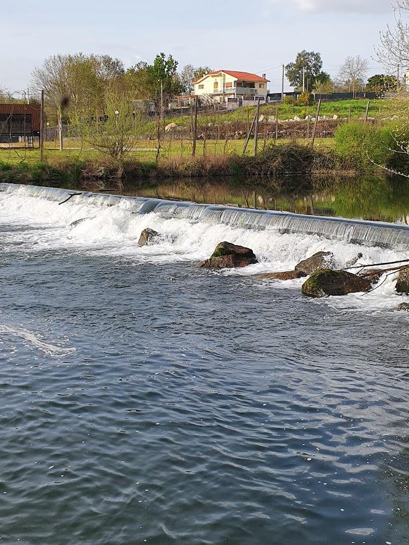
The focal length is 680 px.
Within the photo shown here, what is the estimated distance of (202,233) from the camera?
781 inches

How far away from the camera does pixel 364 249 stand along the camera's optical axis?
16029mm

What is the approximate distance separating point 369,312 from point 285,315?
156 centimetres

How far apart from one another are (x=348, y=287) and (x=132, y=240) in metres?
8.73

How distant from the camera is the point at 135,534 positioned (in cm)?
561

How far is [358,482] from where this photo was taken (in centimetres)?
640

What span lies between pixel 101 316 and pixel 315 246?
689 centimetres

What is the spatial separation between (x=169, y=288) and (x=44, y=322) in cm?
341

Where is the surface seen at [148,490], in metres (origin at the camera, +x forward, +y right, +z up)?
(6.25, -0.51, -1.93)

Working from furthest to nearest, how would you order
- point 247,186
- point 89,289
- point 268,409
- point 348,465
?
point 247,186
point 89,289
point 268,409
point 348,465

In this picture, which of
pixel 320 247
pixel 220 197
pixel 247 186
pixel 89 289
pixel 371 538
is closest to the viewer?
pixel 371 538

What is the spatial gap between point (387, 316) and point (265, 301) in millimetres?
2311

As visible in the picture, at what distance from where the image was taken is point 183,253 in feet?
62.0

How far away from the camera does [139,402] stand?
26.9 ft

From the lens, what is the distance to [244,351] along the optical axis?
404 inches

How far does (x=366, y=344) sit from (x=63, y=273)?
7.80 meters

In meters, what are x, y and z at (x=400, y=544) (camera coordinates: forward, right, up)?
(5.49, 1.50, -2.07)

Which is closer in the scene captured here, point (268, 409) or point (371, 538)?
point (371, 538)

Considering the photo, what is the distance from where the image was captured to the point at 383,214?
24.9 metres

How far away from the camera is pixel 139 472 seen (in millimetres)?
6551

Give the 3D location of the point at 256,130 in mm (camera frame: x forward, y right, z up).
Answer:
(38792, 2957, 8126)

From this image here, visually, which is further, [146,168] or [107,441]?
[146,168]

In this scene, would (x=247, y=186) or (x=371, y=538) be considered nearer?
(x=371, y=538)
